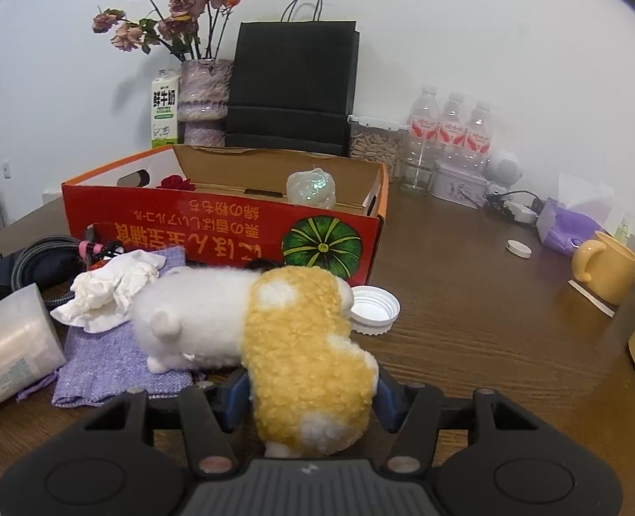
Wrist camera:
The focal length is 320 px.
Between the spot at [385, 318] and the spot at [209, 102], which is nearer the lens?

The spot at [385, 318] is closer to the camera.

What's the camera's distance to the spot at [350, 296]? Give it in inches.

Around 6.0 inches.

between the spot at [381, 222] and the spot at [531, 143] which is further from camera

The spot at [531, 143] is further away.

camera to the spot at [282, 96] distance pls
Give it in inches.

About 23.4 inches.

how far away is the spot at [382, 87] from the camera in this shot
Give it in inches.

25.2 inches, roughly.

